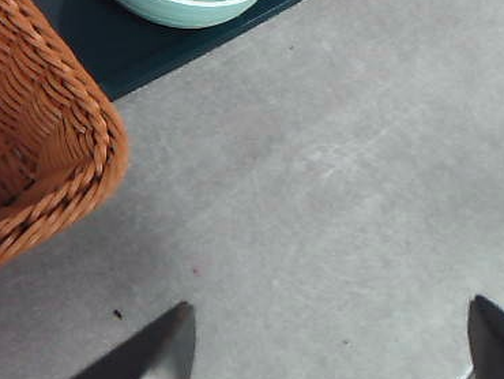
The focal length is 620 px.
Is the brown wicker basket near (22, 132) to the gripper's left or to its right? left
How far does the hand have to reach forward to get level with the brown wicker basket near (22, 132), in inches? 7.2 inches
